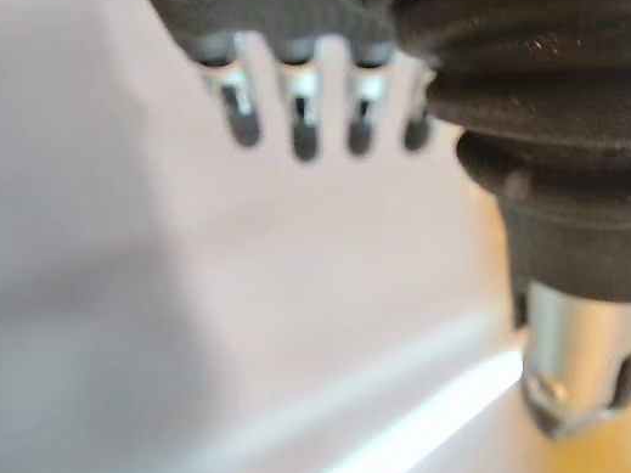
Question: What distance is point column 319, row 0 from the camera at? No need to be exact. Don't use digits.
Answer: nine centimetres

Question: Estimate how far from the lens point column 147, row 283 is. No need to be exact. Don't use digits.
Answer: fifty-nine centimetres

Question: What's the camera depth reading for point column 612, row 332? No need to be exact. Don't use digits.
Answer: twelve centimetres

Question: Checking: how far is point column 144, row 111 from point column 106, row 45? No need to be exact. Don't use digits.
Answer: eleven centimetres

